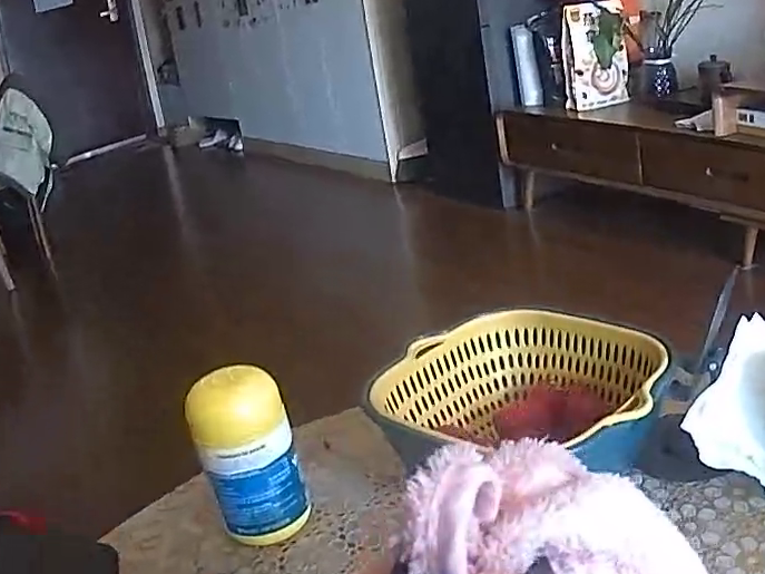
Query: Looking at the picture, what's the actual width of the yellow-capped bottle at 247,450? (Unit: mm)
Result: 58
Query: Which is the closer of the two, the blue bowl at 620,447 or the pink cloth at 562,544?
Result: pink cloth
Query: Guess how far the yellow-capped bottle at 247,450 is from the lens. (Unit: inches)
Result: 19.3
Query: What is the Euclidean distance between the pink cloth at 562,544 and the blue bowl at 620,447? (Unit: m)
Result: 0.383
